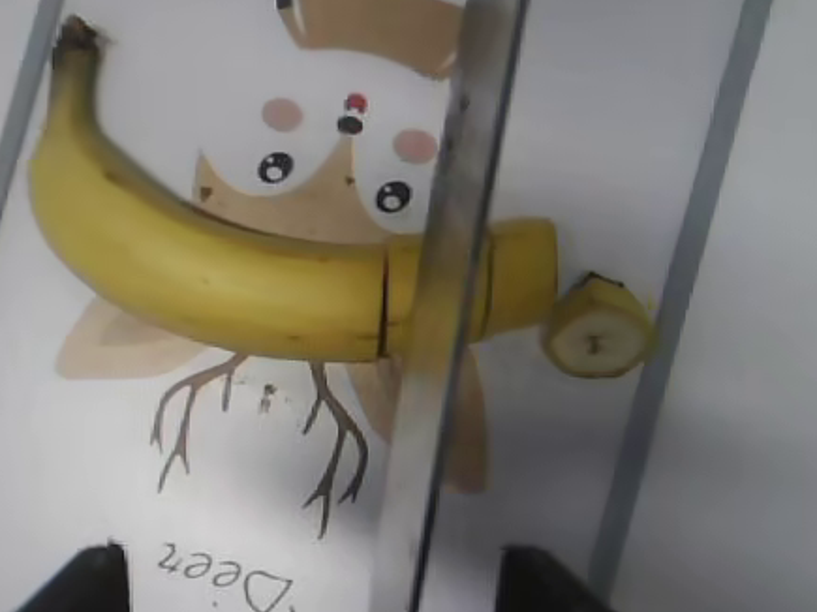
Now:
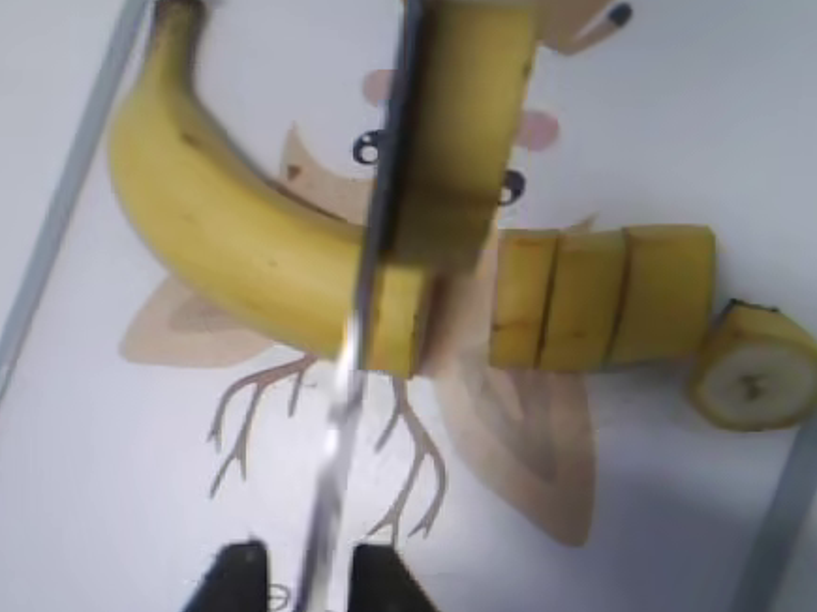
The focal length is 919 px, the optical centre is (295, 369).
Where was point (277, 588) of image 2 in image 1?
[229, 563]
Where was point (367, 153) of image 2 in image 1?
[271, 172]
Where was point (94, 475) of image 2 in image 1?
[45, 486]
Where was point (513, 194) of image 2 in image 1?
[401, 201]
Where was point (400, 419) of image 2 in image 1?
[323, 403]
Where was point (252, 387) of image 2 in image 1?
[187, 390]
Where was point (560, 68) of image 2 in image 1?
[433, 92]
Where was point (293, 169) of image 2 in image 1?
[205, 191]
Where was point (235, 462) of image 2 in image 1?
[178, 458]
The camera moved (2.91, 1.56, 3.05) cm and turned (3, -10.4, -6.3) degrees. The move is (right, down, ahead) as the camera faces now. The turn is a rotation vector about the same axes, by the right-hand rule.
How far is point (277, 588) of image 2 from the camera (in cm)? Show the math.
Match in image 1: (229, 563)
Lens distortion: small
With the camera's turn undone = (229, 563) rotated by (-3, 10.4, 6.3) degrees = (372, 615)
Parallax in x = 372 - 277 = 95 px
Pixels from centre = 372 - 295 = 77 px
Depth = (focal length × move right - pixels from centre × move ahead) / parallax = (919 × 2.91 - 77 × 3.05) / 95 = (2674.29 - 234.85) / 95 = 2439.44 / 95 = 25.7 cm
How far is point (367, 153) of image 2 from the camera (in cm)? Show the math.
Match in image 1: (271, 172)
Lens distortion: small
With the camera's turn undone = (271, 172) rotated by (-3, 10.4, 6.3) degrees = (457, 227)
Parallax in x = 457 - 367 = 90 px
Pixels from centre = 457 - 295 = 162 px
Depth = (focal length × move right - pixels from centre × move ahead) / parallax = (919 × 2.91 - 162 × 3.05) / 90 = (2674.29 - 494.1) / 90 = 2180.19 / 90 = 24.2 cm
